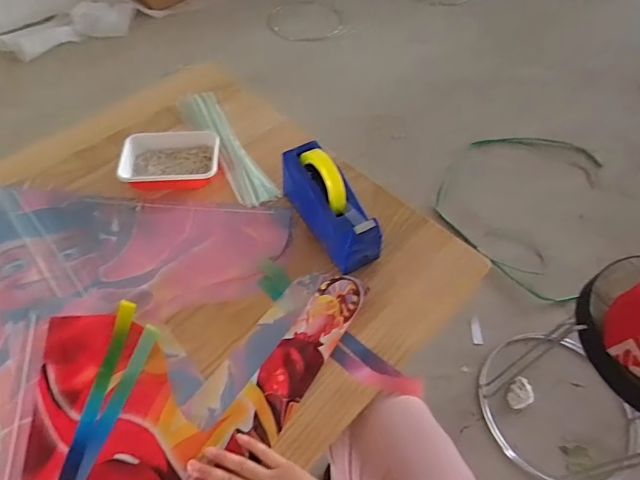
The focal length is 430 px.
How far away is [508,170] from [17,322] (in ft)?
4.78

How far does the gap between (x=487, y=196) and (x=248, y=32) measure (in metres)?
1.39

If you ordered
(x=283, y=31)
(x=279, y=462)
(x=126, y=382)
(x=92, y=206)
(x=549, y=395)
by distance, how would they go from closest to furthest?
(x=279, y=462) < (x=126, y=382) < (x=92, y=206) < (x=549, y=395) < (x=283, y=31)

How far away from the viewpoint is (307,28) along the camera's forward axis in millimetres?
2071

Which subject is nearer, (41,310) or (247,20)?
(41,310)

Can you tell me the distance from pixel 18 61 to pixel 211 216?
5.394 ft

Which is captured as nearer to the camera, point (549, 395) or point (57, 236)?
point (57, 236)

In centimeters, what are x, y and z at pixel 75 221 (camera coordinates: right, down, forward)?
(-40.5, -3.1, 70.3)

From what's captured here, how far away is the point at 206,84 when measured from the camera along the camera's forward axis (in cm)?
91.6

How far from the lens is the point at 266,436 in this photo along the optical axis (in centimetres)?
53.0

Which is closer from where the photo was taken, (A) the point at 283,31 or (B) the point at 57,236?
(B) the point at 57,236

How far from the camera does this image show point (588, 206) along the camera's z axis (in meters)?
1.29

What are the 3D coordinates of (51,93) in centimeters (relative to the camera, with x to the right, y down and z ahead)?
(-112.4, -61.0, 177.3)

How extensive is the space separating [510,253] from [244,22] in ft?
5.45

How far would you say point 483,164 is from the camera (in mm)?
1595

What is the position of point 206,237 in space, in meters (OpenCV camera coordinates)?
(-0.187, -0.005, 0.703)

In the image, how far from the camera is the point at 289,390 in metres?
0.55

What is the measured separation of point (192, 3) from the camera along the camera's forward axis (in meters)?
2.14

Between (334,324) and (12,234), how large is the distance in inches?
20.75

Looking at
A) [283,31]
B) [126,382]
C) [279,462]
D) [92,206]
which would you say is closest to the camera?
[279,462]

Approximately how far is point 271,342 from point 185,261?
198mm

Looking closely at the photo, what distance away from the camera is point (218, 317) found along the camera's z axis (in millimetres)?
624

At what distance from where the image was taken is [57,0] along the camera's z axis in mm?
1959
